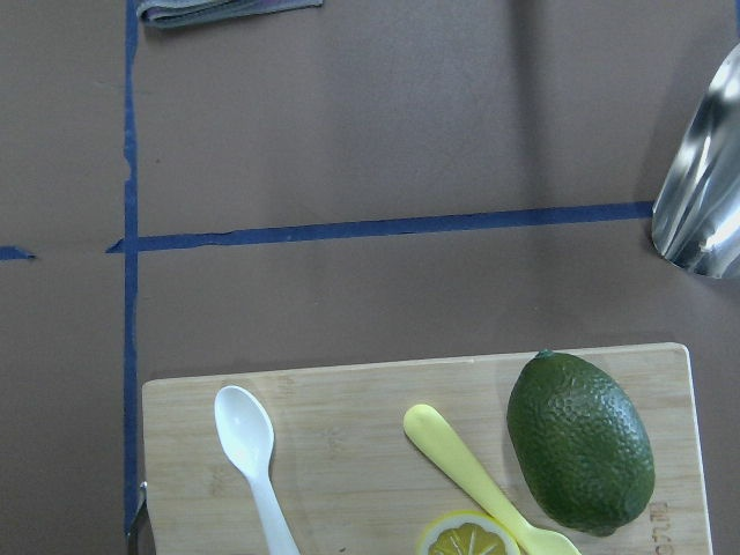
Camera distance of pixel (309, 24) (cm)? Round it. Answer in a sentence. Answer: The estimated depth of pixel (309, 24) from the camera is 36 centimeters.
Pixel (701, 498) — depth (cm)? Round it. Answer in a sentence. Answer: The camera depth at pixel (701, 498) is 30 centimeters.
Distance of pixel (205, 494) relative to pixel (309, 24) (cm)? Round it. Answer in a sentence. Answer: Going straight from pixel (309, 24) to pixel (205, 494) covers 31 centimeters.
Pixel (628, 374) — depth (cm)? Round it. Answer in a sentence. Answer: As far as I can tell, pixel (628, 374) is 30 centimeters from the camera.
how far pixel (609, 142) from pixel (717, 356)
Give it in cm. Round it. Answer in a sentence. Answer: The real-world distance between pixel (609, 142) and pixel (717, 356) is approximately 14 centimeters.
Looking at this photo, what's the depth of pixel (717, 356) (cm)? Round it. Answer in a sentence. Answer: Measured from the camera, pixel (717, 356) is 31 centimeters away.
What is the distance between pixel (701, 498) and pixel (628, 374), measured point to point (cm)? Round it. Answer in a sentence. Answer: The actual distance between pixel (701, 498) and pixel (628, 374) is close to 8 centimeters.
